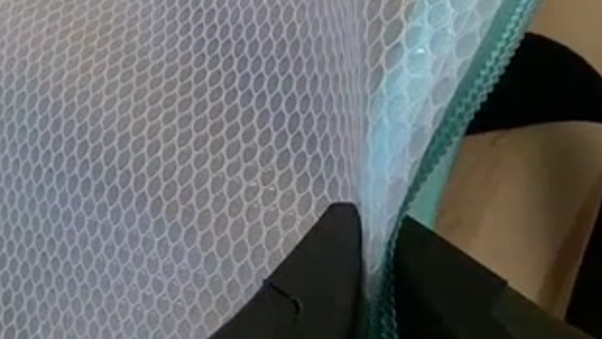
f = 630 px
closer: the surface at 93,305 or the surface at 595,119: The surface at 93,305
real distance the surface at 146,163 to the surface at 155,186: 8 millimeters
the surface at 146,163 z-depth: 187 millimeters
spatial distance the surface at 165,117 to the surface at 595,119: 180 millimeters
